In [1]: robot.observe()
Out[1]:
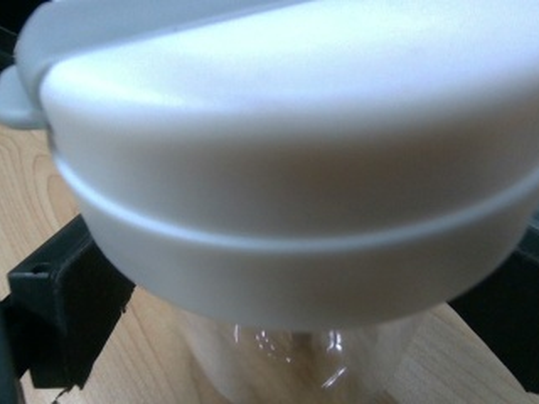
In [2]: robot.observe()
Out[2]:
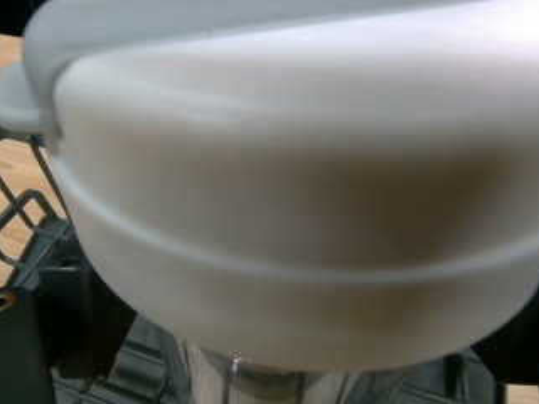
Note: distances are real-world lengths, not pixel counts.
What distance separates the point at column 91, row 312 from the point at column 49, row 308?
Straight-line distance, the point at column 91, row 312 to the point at column 49, row 308: 0.008 meters.
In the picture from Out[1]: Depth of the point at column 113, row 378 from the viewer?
The point at column 113, row 378 appears at a camera distance of 0.128 meters.
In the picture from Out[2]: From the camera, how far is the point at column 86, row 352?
The picture puts the point at column 86, row 352 at a depth of 0.071 meters.
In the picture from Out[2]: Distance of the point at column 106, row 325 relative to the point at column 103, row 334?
A string stretched from the point at column 103, row 334 to the point at column 106, row 325 would measure 0.002 meters.
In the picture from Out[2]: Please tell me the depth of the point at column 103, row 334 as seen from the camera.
The range from the camera to the point at column 103, row 334 is 0.074 meters.
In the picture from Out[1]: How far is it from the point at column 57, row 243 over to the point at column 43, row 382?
Taking depth into account, the point at column 57, row 243 and the point at column 43, row 382 are 0.026 meters apart.
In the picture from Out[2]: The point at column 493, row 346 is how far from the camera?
The estimated depth of the point at column 493, row 346 from the camera is 0.077 meters.
